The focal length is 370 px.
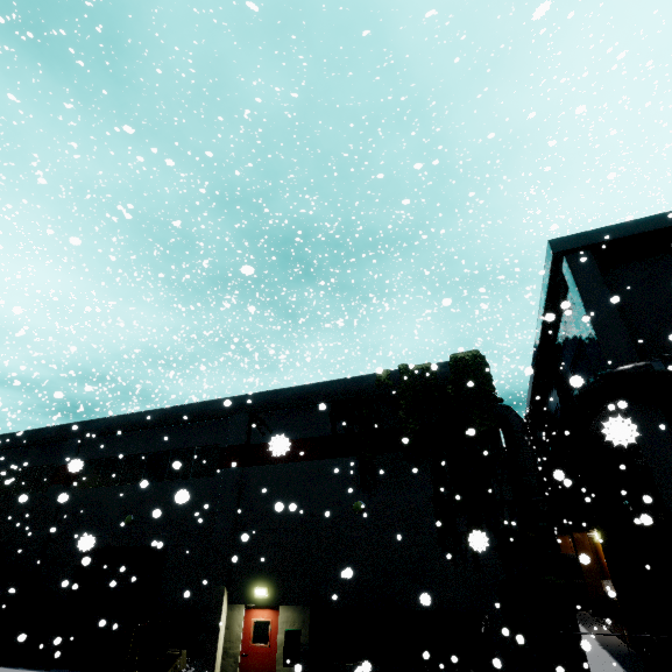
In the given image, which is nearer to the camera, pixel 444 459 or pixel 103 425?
pixel 444 459

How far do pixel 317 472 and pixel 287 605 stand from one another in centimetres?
465

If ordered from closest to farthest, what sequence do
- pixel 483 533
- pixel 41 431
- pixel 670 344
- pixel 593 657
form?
pixel 483 533, pixel 670 344, pixel 593 657, pixel 41 431

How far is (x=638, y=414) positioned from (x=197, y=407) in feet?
61.4

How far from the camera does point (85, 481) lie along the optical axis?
20354mm

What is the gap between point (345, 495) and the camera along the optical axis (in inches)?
576

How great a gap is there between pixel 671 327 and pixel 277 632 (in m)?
18.1

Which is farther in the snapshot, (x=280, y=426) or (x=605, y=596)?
(x=605, y=596)

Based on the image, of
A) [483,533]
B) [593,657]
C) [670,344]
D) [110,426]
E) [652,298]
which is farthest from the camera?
[110,426]

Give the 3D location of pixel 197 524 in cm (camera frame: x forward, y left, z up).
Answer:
(1651, 603, -828)

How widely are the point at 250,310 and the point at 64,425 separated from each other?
2031 cm

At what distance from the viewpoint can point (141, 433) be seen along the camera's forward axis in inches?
798

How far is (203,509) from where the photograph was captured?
16.7 metres

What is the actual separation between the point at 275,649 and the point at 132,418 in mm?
13432

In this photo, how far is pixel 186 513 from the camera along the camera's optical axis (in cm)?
1697

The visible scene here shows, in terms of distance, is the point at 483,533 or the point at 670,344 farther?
the point at 670,344

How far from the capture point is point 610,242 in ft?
49.1

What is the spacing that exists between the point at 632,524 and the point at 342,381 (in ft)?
44.6

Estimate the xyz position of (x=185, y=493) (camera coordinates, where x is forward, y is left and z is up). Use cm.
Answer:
(483, 191, -202)

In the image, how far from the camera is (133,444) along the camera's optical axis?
20.1 meters

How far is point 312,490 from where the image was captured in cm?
1523

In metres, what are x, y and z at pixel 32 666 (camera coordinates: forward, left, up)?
(16.35, 12.91, -14.12)

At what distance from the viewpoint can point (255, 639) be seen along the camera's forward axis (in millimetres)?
13533
